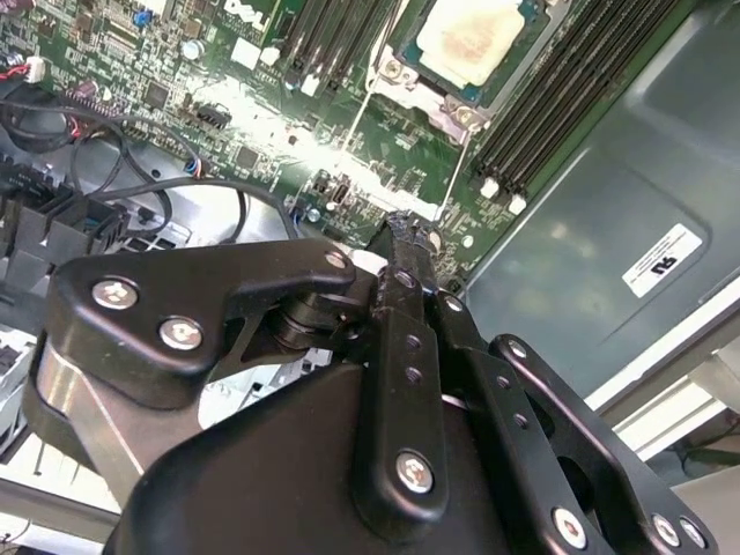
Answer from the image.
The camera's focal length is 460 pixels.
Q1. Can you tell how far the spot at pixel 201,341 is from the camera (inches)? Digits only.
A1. 2.8

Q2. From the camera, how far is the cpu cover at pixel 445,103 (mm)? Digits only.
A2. 250

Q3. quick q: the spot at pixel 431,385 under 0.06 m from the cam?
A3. No

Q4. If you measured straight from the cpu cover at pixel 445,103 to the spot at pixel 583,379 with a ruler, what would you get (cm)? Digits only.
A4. 15.9

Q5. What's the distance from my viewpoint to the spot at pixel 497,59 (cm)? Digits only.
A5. 23.4

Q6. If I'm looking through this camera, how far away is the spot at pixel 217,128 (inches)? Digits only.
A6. 10.4

